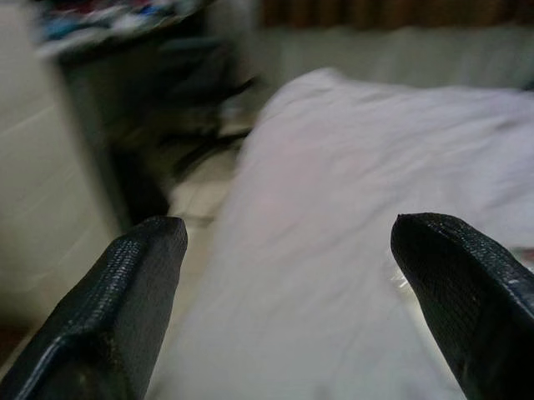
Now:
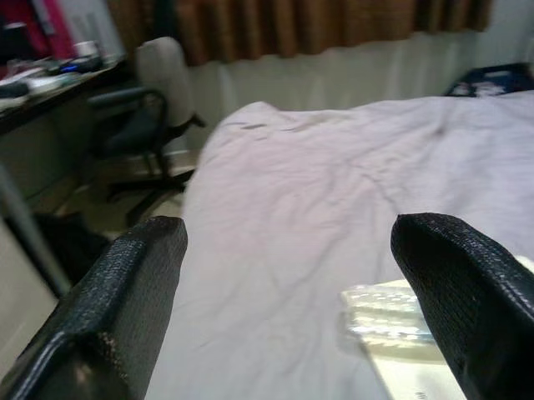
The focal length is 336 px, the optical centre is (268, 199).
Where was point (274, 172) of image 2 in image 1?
[332, 137]
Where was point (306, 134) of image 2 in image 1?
[367, 107]
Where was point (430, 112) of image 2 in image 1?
[501, 104]
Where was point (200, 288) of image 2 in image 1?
[253, 224]
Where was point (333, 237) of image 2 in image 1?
[383, 202]
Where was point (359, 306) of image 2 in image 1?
hidden
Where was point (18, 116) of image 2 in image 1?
[102, 49]
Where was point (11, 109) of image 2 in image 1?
[92, 44]
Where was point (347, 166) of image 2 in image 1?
[405, 142]
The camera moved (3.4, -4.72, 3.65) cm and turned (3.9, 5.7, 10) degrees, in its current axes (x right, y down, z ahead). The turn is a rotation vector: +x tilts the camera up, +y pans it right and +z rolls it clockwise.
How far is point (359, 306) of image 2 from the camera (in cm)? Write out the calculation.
Same point in image 1: hidden, so can't triangulate
Estimated depth ≈ 42.1 cm
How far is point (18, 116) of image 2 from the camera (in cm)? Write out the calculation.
Same point in image 1: (102, 49)
Lens distortion: small
Corrected for the turn = (102, 49) rotated by (-3.9, -5.7, -10) degrees = (40, 102)
Shift in x = 40 - 18 = 22 px
Pixels from centre = 40 - 268 = -228 px
Depth = (focal length * move right - pixels from centre * move ahead) / shift = (336 * 3.4 - (-228) * 3.65) / 22 = (1142.4 - (-832.2)) / 22 = 1974.6 / 22 = 89.8 cm
